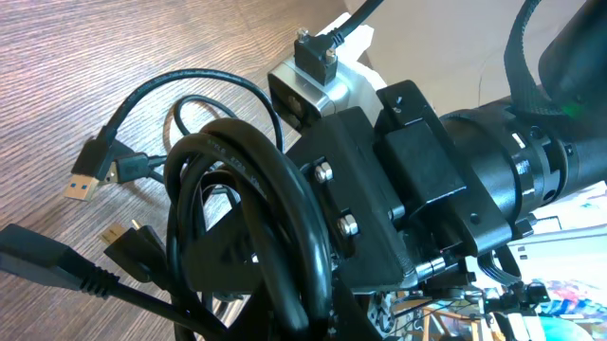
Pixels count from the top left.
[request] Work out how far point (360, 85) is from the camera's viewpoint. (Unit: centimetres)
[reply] The depth is 15.5 centimetres.
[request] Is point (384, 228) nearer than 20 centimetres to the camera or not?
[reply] Yes
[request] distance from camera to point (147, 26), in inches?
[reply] About 10.8 inches from the camera.
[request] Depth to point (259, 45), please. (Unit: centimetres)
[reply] It's 41.3 centimetres away.
